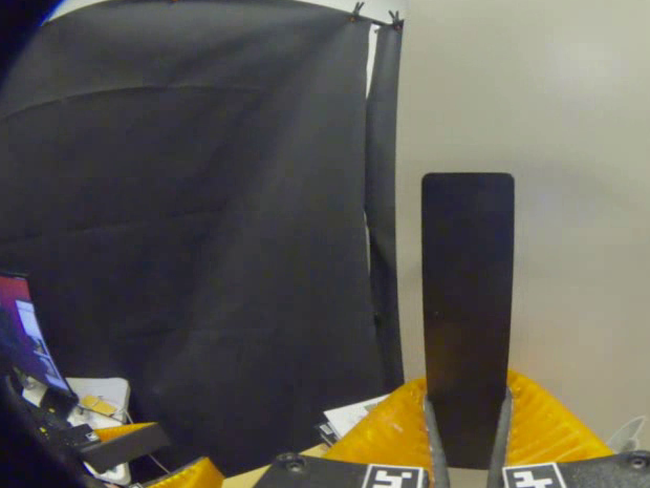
Say the depth of the surface at (275,151).
A. 95.2 cm
B. 39.8 cm
C. 61.5 cm
C
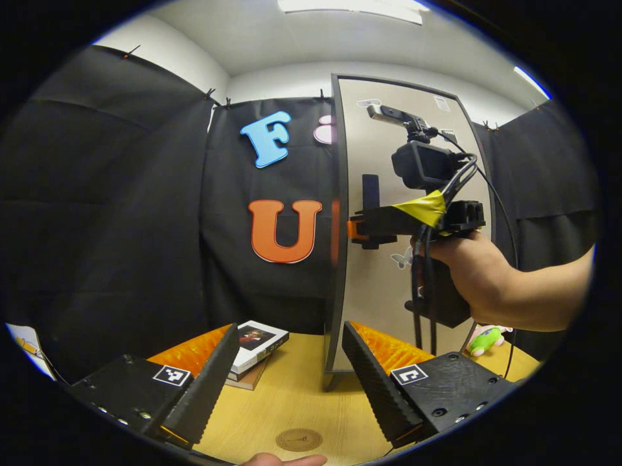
Say the depth of the surface at (355,203).
A. 37.0 cm
B. 70.9 cm
A
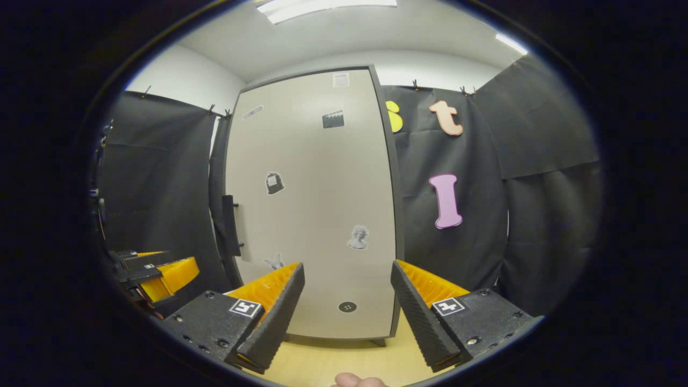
Say the depth of the surface at (464,286).
A. 130.0 cm
B. 59.1 cm
C. 285.8 cm
D. 628.5 cm
B
